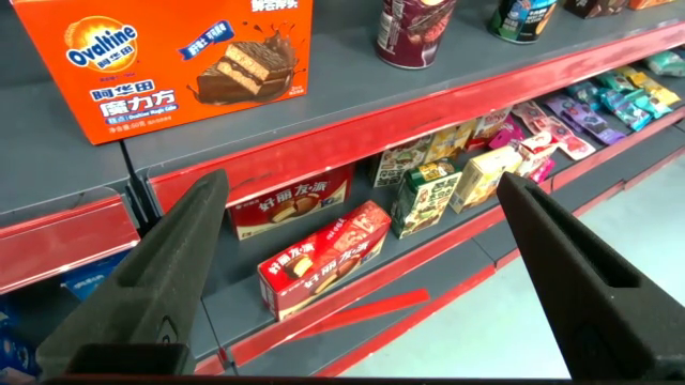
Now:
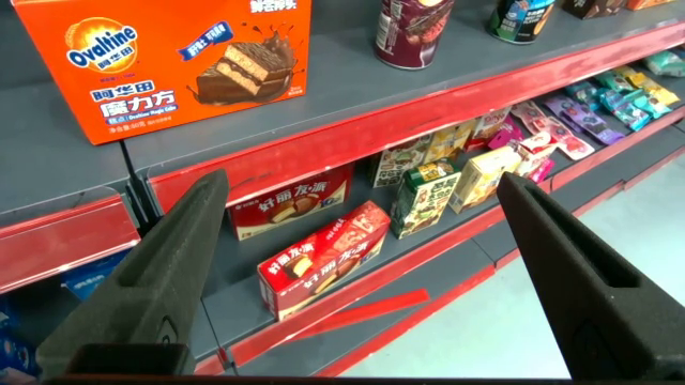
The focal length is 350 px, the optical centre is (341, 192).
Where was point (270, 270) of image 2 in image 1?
[270, 269]
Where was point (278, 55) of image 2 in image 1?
[279, 54]
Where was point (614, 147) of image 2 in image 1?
[615, 146]
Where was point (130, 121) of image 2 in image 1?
[129, 121]
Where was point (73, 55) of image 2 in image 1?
[72, 54]
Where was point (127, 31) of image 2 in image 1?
[127, 30]
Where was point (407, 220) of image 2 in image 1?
[407, 220]
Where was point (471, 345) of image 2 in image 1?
[471, 345]
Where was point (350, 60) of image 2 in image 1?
[351, 59]
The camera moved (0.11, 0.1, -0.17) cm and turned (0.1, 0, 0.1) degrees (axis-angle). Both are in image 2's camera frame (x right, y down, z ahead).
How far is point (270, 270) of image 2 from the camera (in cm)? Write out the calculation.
Same point in image 1: (270, 269)
Lens distortion: small
With the camera's turn undone = (270, 269) rotated by (-0.1, 0, -0.1) degrees = (270, 270)
Disparity in x = 270 − 270 = 0 px, too small to triangulate
Depth ≈ 53.0 cm
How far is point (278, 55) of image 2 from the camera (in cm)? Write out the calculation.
Same point in image 1: (279, 54)
Lens distortion: small
With the camera's turn undone = (279, 54) rotated by (-0.1, 0, -0.1) degrees = (279, 55)
Disparity in x = 279 − 278 = 1 px, too small to triangulate
Depth ≈ 27.5 cm
